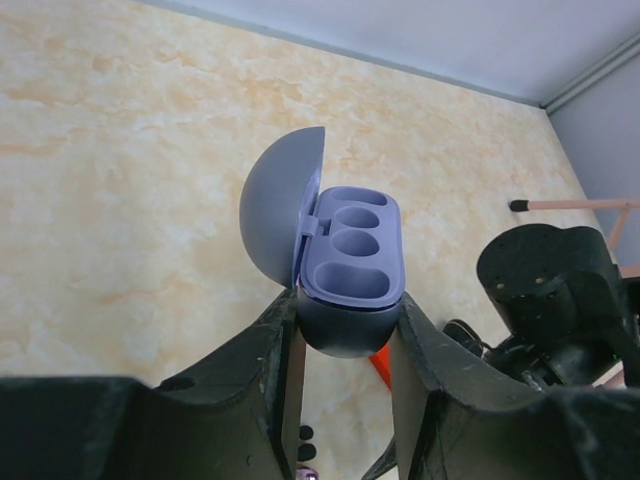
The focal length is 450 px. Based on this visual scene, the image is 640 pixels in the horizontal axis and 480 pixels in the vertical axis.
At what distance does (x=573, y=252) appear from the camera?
0.241 metres

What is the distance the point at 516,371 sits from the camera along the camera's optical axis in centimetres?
28.7

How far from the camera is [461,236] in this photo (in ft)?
1.942

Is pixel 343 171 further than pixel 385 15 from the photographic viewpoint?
No

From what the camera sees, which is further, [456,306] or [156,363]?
[456,306]

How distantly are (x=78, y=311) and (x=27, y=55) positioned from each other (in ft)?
0.737

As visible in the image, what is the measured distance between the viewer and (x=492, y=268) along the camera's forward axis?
26.6 centimetres

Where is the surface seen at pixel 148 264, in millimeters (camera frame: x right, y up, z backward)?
(-136, -20, -365)

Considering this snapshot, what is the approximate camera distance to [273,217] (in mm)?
126

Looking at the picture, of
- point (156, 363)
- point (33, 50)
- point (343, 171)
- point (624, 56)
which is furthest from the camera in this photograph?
point (624, 56)

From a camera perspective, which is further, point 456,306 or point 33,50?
point 456,306

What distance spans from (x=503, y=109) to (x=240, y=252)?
629 mm

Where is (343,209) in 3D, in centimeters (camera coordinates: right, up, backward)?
(0.7, 0.9, -13.5)

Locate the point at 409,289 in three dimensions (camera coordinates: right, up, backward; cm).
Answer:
(10.1, -5.6, -50.3)

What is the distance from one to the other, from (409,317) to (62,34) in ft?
1.438

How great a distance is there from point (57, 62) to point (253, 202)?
36.6 centimetres

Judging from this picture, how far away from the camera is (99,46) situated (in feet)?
1.395

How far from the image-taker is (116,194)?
37.6cm

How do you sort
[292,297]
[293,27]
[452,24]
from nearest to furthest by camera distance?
1. [292,297]
2. [293,27]
3. [452,24]

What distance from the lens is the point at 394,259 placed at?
0.396 feet

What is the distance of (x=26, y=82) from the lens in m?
0.375

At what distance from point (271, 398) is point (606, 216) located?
3.195 feet

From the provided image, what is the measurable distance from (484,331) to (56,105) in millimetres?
499
